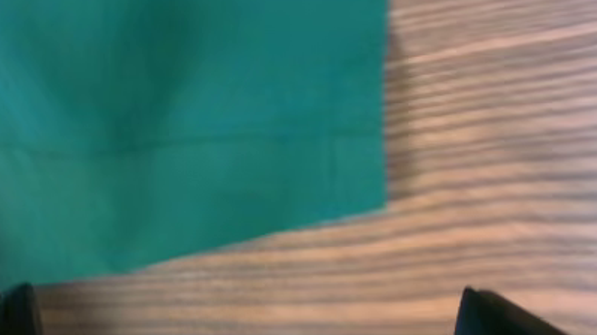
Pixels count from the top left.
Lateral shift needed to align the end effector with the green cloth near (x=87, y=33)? left by 0.079 m
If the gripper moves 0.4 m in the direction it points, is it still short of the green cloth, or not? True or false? false
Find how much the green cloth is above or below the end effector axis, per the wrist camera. up by 0.021 m
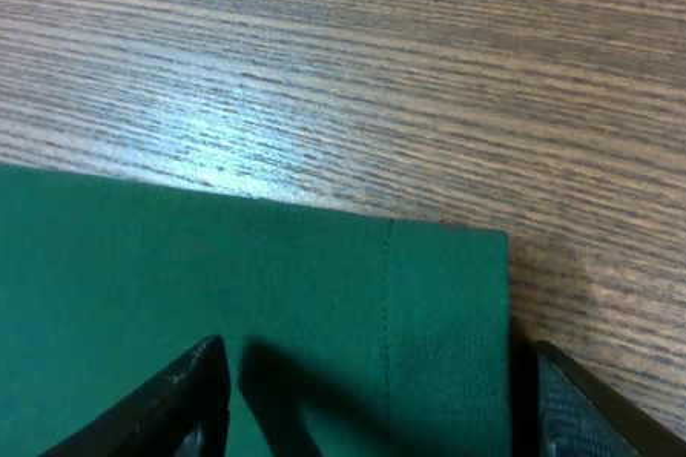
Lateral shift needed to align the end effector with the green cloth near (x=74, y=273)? left by 0.084 m
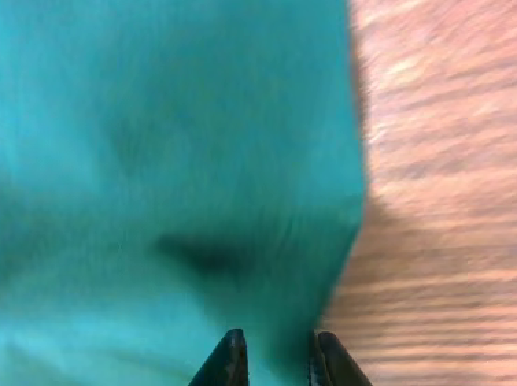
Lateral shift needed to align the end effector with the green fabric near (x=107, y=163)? left by 0.071 m
